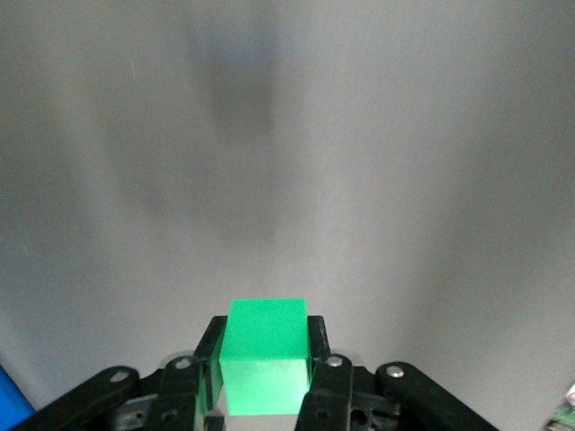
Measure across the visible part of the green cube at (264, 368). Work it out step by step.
Physical span ~ 4.7 cm
Opposite edges: (263, 299), (265, 414)
Span in the image = sqrt((265 - 263)**2 + (414 - 299)**2) = 115 px
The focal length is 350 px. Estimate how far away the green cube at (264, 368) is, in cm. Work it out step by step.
Depth = focal length * physical span / span in the image = 350 * 4.7 / 115 = 14.3 cm
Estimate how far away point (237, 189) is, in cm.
25.4
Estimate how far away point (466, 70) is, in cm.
20.8
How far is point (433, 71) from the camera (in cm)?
20.9
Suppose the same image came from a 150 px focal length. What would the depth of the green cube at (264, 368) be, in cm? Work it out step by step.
Depth = focal length * physical span / span in the image = 150 * 4.7 / 115 = 6.1 cm
